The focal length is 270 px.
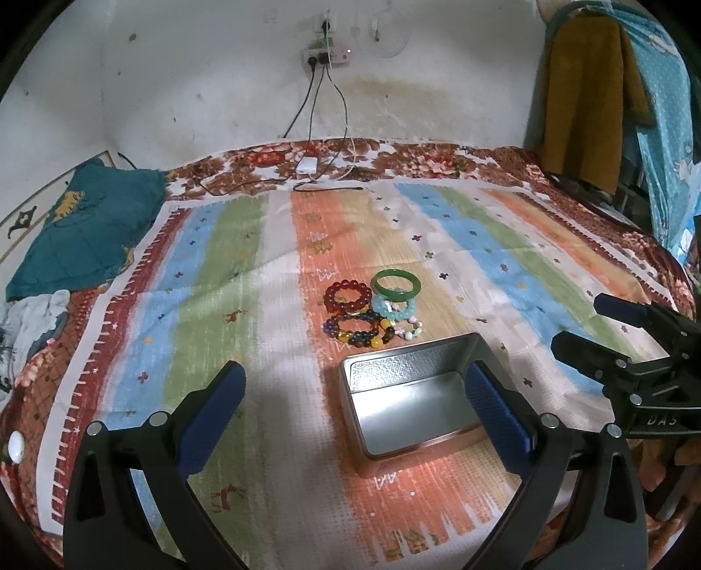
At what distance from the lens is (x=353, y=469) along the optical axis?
0.20m

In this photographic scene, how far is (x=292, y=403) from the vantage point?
0.816 ft

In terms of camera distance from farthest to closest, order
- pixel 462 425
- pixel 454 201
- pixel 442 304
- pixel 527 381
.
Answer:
pixel 454 201, pixel 442 304, pixel 527 381, pixel 462 425

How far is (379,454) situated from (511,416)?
12.0cm

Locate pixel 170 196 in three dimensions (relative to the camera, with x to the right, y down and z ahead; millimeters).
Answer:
(-600, -302, 684)

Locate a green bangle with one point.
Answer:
(395,284)

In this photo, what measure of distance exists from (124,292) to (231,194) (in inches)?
17.61

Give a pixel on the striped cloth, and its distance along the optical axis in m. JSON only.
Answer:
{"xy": [246, 280], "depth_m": 0.387}

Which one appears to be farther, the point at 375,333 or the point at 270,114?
the point at 270,114

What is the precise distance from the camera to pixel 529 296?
1.286 feet

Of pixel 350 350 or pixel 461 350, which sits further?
pixel 350 350

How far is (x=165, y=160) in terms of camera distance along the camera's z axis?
2.692 ft

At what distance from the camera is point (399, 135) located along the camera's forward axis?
1.02 m

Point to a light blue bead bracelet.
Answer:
(394, 309)

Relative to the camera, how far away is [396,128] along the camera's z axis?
997mm

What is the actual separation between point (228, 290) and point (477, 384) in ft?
1.20

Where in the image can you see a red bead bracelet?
(346, 296)

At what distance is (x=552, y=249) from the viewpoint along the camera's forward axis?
0.54m

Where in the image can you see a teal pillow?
(88,219)

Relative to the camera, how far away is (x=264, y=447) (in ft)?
0.67

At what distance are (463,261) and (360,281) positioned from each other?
192mm

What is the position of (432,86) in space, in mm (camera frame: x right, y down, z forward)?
(332, -876, 887)

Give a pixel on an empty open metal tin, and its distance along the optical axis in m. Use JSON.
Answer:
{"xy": [412, 399], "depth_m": 0.256}
